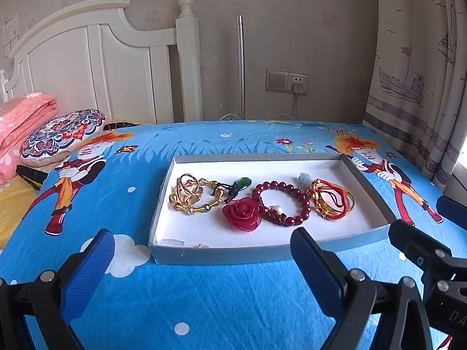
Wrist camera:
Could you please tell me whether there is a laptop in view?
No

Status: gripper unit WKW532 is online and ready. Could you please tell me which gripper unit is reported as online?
WKW532

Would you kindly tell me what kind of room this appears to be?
A bedroom

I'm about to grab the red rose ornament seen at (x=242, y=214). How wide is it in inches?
Roughly 1.5 inches.

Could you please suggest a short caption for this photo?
Jewellery in a shallow box

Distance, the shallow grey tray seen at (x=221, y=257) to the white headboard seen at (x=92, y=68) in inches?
40.4 inches or so.

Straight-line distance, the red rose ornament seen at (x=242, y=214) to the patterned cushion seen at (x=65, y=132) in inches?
The distance is about 25.8 inches.

